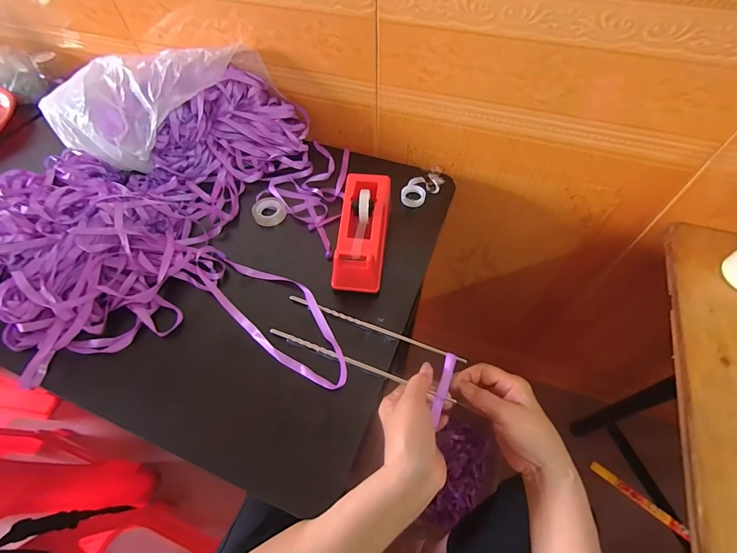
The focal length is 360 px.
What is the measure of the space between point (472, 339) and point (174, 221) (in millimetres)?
732

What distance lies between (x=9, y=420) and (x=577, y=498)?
59.33 inches

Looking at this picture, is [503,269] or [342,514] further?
[503,269]

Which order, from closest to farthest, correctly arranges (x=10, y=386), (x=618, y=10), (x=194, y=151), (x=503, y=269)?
(x=618, y=10), (x=194, y=151), (x=503, y=269), (x=10, y=386)

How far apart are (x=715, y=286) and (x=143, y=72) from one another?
86.7 centimetres

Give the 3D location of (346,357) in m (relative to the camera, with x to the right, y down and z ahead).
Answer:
(-0.025, 0.092, 0.405)

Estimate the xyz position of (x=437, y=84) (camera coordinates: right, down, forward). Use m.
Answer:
(0.098, -0.273, 0.507)

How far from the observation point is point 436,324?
36.31 inches

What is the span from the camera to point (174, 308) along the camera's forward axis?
44.3 centimetres

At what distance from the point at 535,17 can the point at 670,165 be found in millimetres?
271

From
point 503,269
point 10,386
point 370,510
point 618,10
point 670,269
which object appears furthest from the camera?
point 10,386

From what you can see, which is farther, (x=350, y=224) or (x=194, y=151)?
(x=194, y=151)

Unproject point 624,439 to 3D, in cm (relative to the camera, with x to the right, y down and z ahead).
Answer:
(63.9, 40.6, 89.4)

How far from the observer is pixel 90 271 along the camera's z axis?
454 millimetres

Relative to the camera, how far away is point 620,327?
76.2 cm

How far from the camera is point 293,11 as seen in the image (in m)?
0.498

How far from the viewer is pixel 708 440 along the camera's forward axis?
37.3 centimetres

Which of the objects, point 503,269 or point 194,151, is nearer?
point 194,151

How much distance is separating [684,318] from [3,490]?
1159 mm

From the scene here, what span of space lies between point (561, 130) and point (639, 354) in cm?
55.4

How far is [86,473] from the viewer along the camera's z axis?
882mm

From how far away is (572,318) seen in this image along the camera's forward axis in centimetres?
82.1

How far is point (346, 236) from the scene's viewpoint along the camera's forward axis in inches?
17.50
